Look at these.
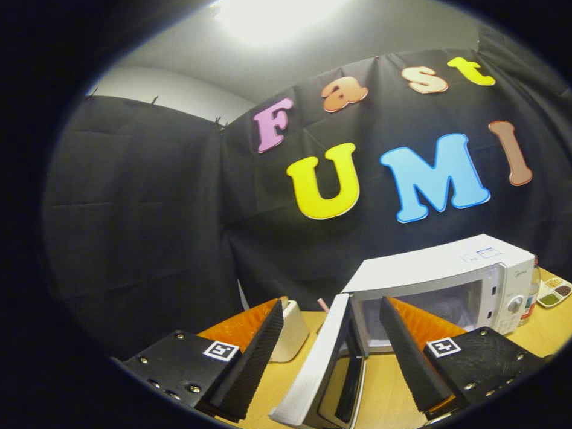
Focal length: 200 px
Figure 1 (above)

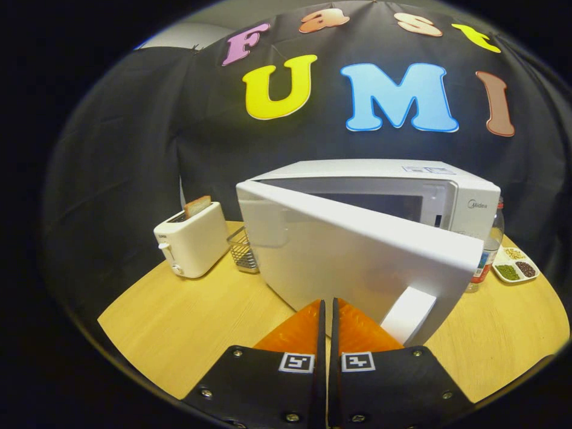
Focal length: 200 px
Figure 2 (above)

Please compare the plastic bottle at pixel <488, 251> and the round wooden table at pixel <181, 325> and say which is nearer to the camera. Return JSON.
{"estimate": "plastic bottle"}
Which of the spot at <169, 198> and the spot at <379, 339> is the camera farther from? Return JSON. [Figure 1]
{"estimate": "spot at <169, 198>"}
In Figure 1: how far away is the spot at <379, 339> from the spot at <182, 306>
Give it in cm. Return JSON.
{"estimate_cm": 74.7}
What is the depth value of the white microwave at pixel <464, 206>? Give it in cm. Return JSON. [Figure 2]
{"estimate_cm": 17.1}
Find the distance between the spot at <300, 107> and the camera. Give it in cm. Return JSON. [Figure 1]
{"estimate_cm": 87.1}
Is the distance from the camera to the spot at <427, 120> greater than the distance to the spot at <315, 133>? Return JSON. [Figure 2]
{"estimate": false}
